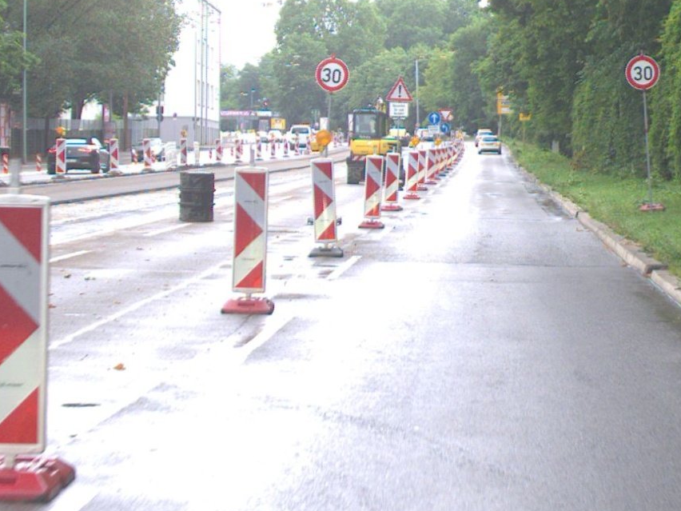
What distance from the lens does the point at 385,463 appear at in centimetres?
1241

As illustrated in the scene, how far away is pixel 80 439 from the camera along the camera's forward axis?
13.1 metres

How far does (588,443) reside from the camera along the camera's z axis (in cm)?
1314

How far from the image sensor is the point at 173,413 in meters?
14.5

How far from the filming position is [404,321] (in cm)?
2210

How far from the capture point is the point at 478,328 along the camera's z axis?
2120 cm

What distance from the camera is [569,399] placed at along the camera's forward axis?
15.7m

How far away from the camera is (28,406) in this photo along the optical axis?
1168cm

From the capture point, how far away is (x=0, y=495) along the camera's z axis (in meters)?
11.4
